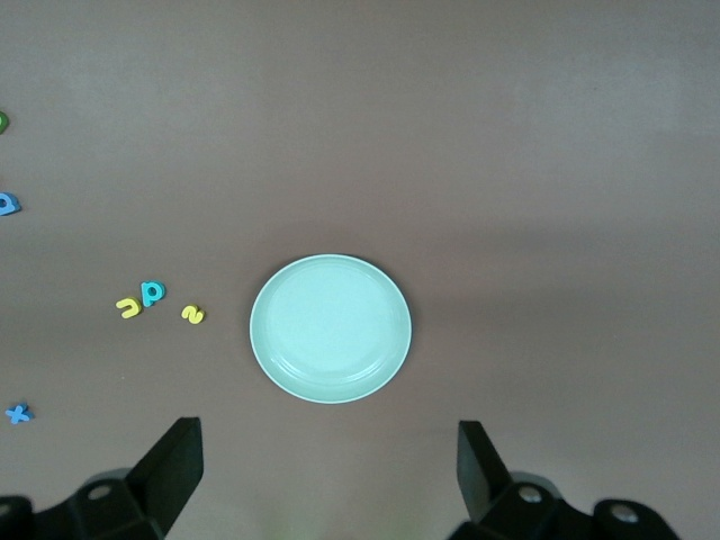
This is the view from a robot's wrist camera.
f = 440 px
Distance from the green plate located at (x=329, y=327) to pixel (x=64, y=194), in cm? ~35.0 centimetres
Tell me the distance from the viewpoint to pixel (x=388, y=98). (Unit: cm) ~48.7 centimetres
Quick sanity check: the green plate located at (x=329, y=327) more than 25 centimetres out from the camera? Reply YES or NO. YES
What is the distance between the camera and pixel (x=64, y=194), in cm? ~50.4 centimetres
